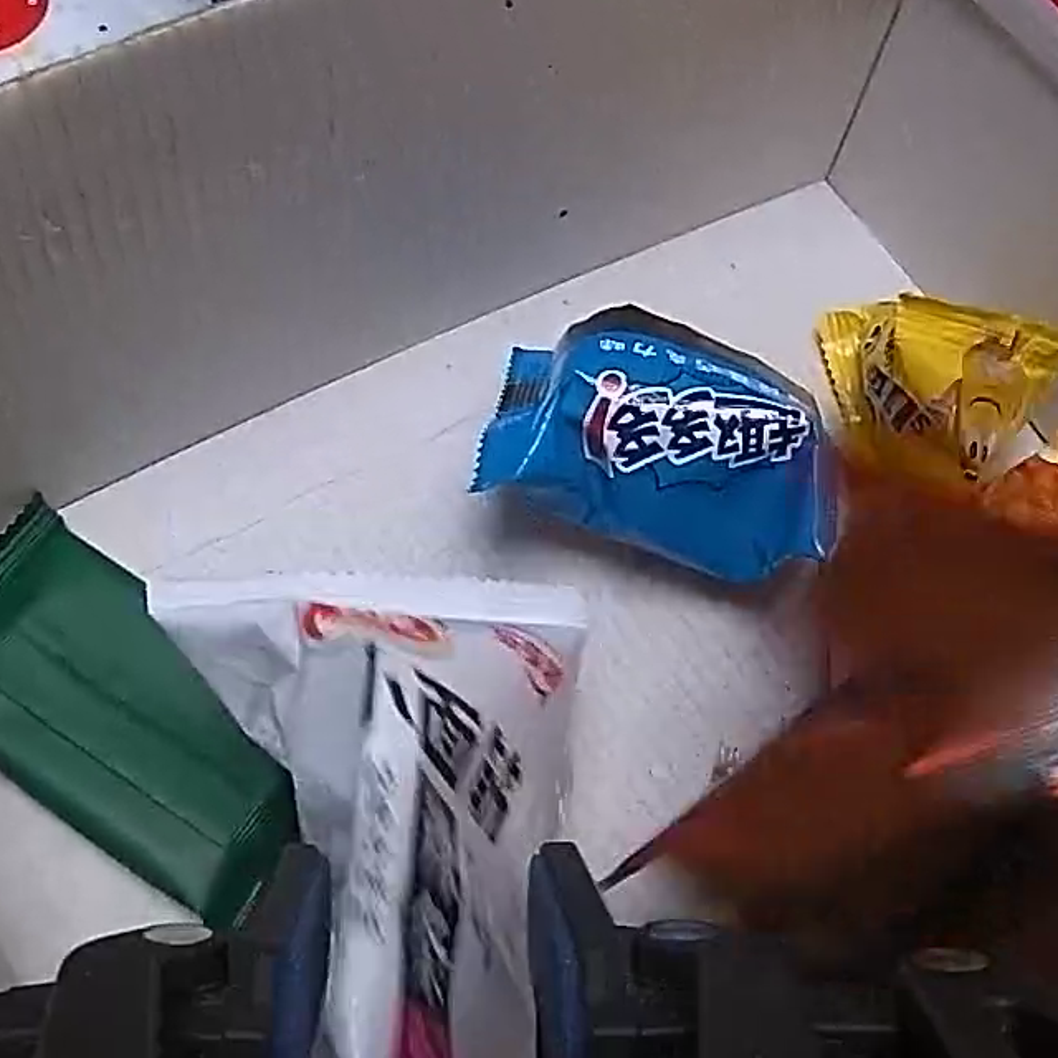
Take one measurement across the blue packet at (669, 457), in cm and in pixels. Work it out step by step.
True size: about 4.3 cm
Edges: (638, 544), (711, 341)
Apparent size = sqrt((711 - 638)^2 + (544 - 341)^2) = 216 px
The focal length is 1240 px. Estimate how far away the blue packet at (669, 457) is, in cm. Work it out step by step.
Distance from the camera = focal length * true size / apparent size = 1240 * 4.3 / 216 = 24.7 cm
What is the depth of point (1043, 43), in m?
0.23
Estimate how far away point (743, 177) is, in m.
0.30
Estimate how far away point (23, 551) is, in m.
0.24
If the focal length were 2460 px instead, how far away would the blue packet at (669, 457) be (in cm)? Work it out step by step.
Distance from the camera = focal length * true size / apparent size = 2460 * 4.3 / 216 = 49.0 cm
